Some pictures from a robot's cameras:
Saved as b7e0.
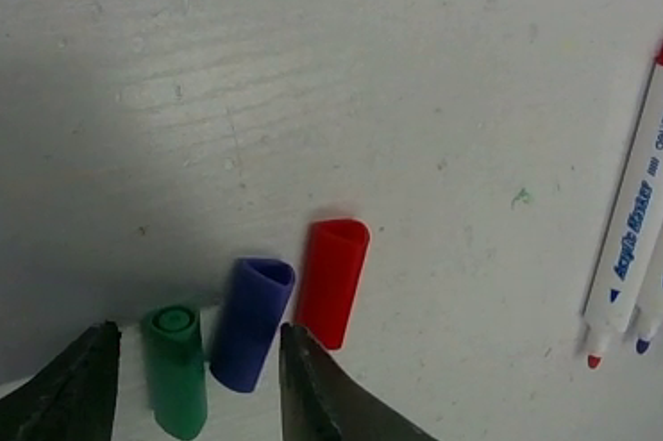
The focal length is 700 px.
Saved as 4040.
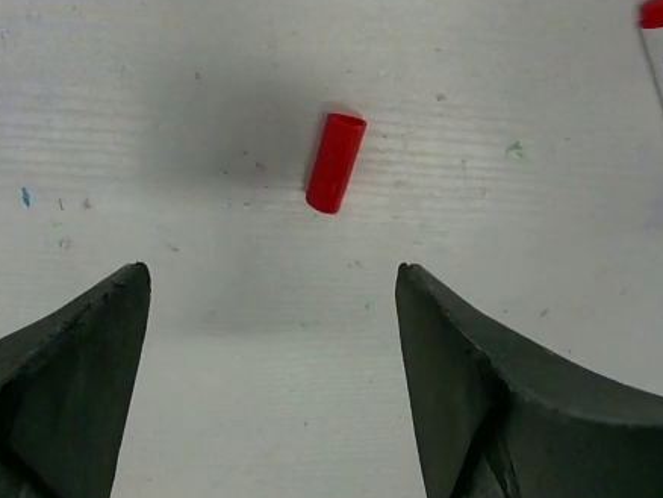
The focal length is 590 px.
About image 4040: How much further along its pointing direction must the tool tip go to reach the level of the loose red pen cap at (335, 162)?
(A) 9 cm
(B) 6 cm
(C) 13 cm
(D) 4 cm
(D) 4 cm

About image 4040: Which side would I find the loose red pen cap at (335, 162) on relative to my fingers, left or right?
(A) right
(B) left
(A) right

